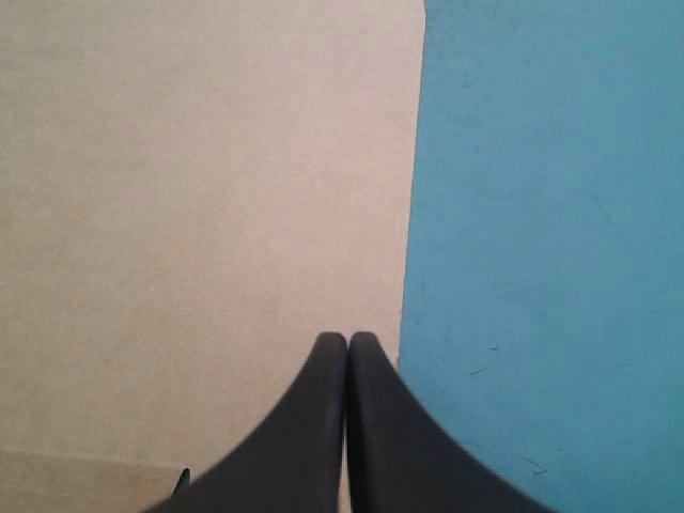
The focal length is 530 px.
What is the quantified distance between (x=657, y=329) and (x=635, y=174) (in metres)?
0.091

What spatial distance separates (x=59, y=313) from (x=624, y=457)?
12.05 inches

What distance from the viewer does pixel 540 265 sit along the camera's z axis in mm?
303

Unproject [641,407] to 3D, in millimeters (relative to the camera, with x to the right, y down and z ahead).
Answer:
(162, 95, 286)

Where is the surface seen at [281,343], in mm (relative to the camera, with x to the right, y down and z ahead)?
(-31, 60, 282)

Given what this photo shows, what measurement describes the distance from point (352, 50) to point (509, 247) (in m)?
0.152

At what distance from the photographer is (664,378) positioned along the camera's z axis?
0.954ft

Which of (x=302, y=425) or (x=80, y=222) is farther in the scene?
(x=80, y=222)

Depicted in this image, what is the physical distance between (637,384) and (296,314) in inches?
7.44

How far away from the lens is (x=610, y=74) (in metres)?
0.335

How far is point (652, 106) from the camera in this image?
331 millimetres

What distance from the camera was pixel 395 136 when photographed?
316 mm

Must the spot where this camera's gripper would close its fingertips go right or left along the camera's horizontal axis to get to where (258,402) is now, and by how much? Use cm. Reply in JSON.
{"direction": "left", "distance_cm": 4.4}

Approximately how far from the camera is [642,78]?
0.335 m

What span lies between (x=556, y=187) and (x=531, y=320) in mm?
81

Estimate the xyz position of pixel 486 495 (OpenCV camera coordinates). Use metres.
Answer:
(0.017, 0.031, 0.063)

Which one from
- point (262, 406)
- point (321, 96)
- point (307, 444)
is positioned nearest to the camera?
point (307, 444)

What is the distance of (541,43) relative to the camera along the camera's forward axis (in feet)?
1.109

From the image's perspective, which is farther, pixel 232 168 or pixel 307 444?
pixel 232 168

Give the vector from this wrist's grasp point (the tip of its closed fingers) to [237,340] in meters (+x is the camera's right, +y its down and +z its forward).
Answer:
(-0.056, 0.026, 0.158)

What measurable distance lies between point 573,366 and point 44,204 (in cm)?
30.2

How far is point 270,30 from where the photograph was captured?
1.070ft

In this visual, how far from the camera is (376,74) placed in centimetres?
32.4

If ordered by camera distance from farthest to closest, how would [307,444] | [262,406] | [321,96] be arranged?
[321,96], [262,406], [307,444]

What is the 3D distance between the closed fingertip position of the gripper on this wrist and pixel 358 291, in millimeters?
169

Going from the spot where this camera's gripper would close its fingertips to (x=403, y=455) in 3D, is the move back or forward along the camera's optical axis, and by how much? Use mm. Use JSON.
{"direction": "back", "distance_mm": 50}

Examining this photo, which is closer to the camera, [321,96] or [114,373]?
[114,373]
